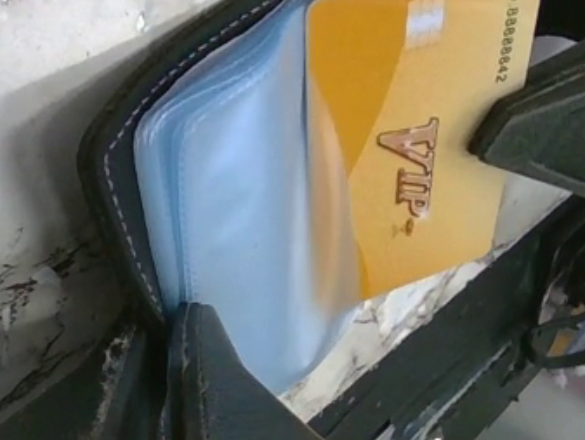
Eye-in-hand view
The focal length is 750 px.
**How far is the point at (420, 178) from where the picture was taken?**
18.6 centimetres, roughly.

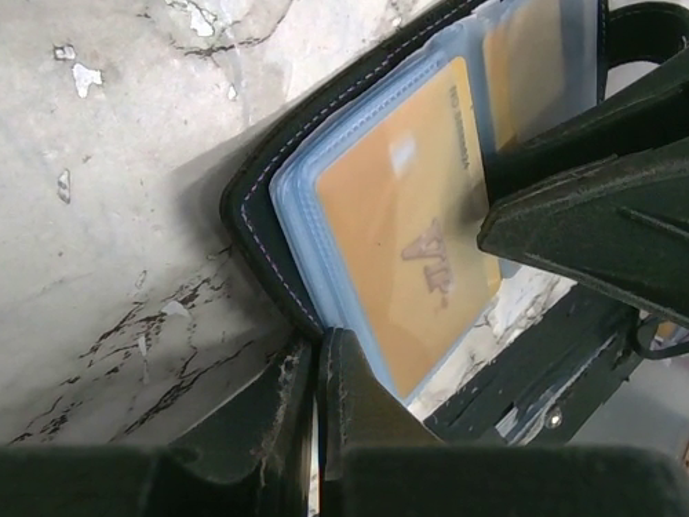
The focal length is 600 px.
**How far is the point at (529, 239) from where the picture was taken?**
15.7 centimetres, roughly.

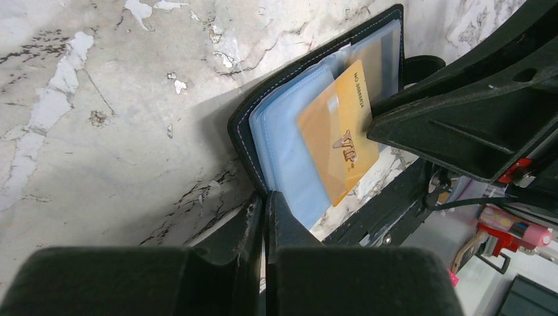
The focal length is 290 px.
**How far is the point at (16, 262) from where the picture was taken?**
9.4 centimetres, roughly.

